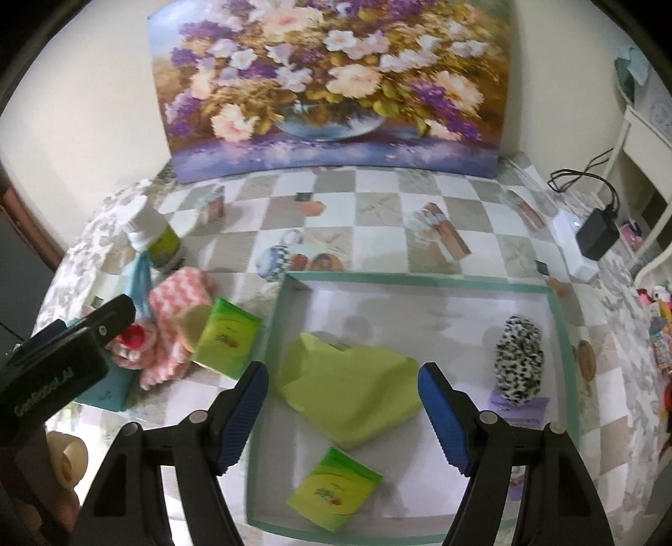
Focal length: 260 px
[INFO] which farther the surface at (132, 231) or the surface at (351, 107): The surface at (351, 107).
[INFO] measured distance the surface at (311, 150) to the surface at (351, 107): 10 centimeters.
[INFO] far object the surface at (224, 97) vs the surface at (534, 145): The surface at (534, 145).
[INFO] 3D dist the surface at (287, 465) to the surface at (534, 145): 67 centimeters.
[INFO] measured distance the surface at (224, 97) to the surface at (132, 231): 26 centimeters.
